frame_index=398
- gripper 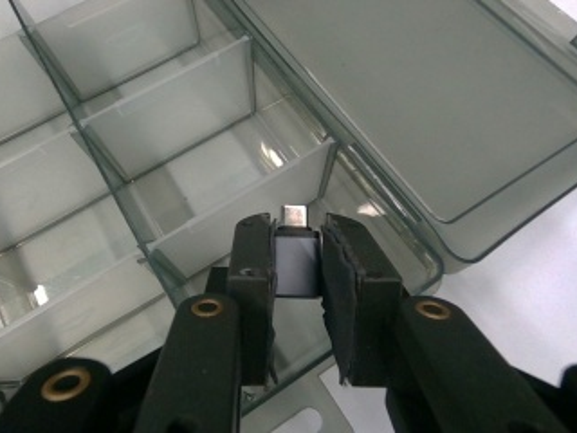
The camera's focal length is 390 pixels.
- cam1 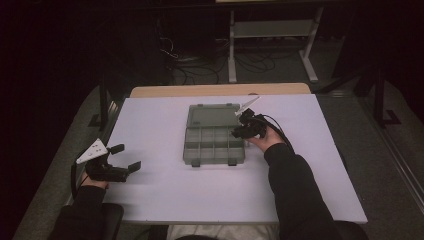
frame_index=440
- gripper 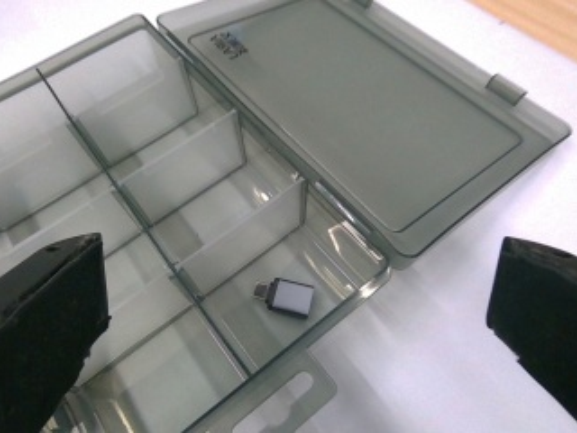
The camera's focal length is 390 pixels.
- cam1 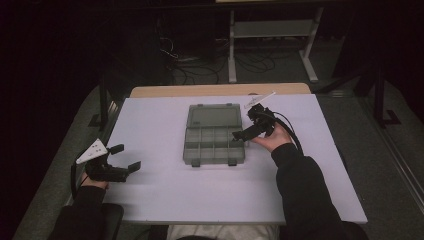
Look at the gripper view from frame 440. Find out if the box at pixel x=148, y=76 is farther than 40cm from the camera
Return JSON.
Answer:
{"value": false}
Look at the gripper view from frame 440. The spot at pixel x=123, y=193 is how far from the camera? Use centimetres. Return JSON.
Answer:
{"value_cm": 16.3}
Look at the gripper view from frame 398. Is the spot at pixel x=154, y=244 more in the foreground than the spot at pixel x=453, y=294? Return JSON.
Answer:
{"value": true}
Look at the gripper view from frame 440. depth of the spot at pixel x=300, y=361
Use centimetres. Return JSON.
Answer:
{"value_cm": 13.5}
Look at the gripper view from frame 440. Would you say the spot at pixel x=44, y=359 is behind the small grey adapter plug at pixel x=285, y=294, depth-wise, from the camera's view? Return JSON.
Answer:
{"value": false}
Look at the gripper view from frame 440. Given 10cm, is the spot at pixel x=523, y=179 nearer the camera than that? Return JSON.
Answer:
{"value": false}
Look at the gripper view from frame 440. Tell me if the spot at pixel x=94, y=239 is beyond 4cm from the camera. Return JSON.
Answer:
{"value": true}
